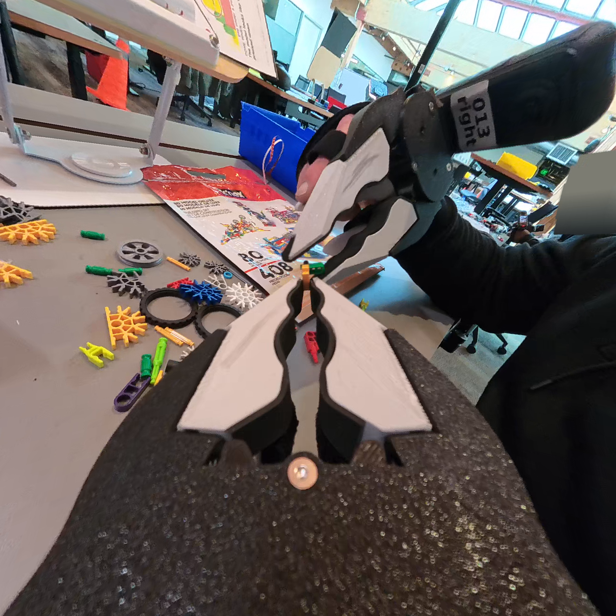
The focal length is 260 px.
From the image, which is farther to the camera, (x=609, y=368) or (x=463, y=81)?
(x=609, y=368)

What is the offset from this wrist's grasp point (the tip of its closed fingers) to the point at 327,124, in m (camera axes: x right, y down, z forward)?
(0.016, -0.132, 0.055)

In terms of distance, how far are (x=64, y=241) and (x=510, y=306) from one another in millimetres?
519

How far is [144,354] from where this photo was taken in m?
0.180

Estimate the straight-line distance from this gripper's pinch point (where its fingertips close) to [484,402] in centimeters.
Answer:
28.6

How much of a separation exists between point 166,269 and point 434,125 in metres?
0.257

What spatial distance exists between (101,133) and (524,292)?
0.684 m

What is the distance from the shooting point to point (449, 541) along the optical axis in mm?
43

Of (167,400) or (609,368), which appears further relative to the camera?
(609,368)

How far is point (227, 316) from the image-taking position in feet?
0.798

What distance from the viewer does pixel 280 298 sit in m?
0.113

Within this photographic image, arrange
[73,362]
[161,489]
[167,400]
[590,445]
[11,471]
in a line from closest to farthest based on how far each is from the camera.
[161,489]
[167,400]
[11,471]
[73,362]
[590,445]

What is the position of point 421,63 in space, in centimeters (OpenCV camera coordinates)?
(53.0, -114.4, 121.1)

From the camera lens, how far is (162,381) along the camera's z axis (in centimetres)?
7.5

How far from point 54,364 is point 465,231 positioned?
0.424m

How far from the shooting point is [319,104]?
2.095 metres

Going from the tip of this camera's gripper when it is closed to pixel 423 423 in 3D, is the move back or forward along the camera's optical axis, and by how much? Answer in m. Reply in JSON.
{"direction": "back", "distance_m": 0.087}

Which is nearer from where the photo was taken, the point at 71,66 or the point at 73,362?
the point at 73,362

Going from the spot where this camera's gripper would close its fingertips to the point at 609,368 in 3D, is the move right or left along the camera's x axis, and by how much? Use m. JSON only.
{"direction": "right", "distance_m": 0.253}

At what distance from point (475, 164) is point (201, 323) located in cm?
307.7

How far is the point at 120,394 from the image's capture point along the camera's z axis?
15.6 cm

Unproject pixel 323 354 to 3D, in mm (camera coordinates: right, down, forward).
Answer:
(7, 20, 113)

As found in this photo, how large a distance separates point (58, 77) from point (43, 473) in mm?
4337

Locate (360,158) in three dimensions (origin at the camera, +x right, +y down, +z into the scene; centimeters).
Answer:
(3.1, -8.9, 15.4)

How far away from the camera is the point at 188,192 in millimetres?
372

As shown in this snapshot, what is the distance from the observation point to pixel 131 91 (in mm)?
3277

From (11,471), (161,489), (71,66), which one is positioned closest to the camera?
(161,489)
